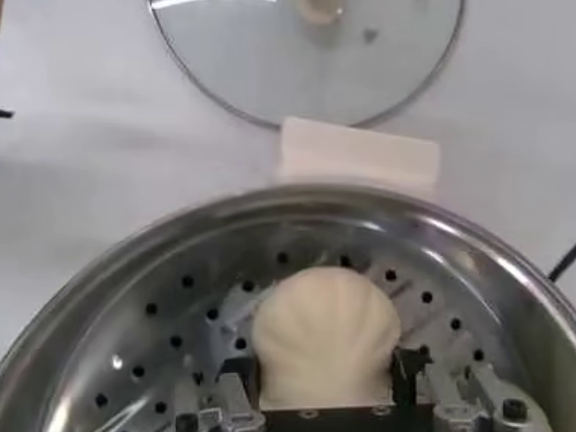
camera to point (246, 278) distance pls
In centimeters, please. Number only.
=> 27.8
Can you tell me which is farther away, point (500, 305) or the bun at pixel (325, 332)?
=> point (500, 305)
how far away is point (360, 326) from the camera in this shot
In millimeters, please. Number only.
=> 220
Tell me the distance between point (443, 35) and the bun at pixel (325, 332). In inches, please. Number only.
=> 12.9
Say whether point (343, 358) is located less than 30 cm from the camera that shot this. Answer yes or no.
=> yes
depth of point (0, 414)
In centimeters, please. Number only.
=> 24.2
